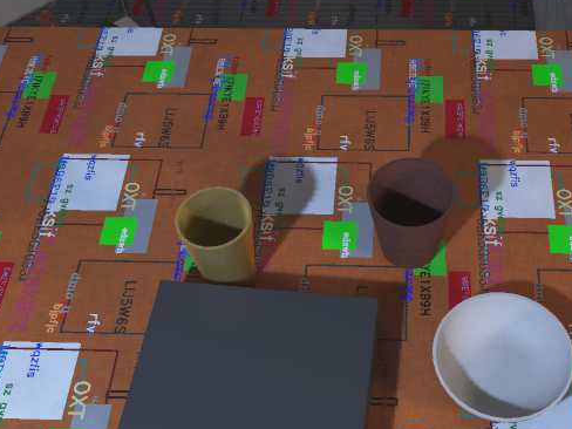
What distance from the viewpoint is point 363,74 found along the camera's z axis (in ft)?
3.294

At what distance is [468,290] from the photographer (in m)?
0.822

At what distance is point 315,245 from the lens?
2.859 feet

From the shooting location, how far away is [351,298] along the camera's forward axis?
77.6cm

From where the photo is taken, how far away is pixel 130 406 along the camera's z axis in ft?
2.427

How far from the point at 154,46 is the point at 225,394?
1.648 ft

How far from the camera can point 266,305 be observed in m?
0.782

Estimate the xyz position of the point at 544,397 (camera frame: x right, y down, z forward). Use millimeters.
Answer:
(229, 163, 735)

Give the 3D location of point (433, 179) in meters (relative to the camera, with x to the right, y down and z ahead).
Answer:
(0.143, -0.034, 0.815)

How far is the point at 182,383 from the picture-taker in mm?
746

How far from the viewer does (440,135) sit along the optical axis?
938mm

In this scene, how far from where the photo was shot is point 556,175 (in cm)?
89.0

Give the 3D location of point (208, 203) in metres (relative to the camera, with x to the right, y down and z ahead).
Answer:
(-0.073, -0.011, 0.807)
